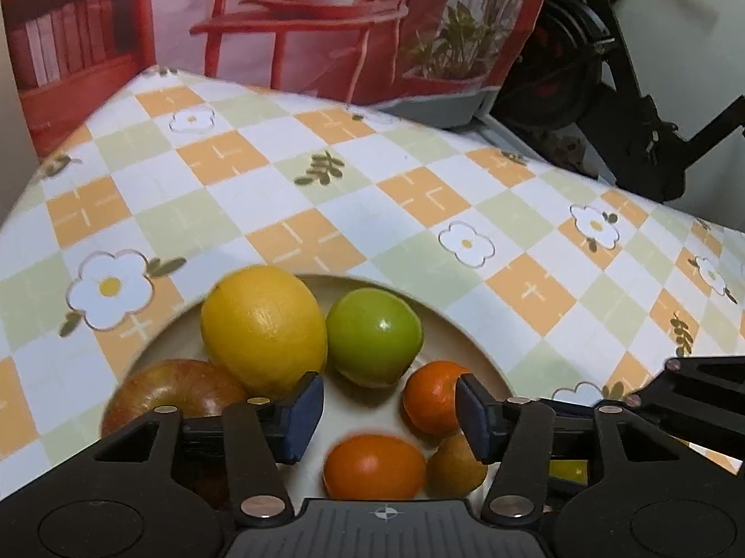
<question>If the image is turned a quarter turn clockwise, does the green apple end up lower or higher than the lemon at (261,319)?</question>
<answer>Lower.</answer>
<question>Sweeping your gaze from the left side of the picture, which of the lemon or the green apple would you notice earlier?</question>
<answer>The lemon.</answer>
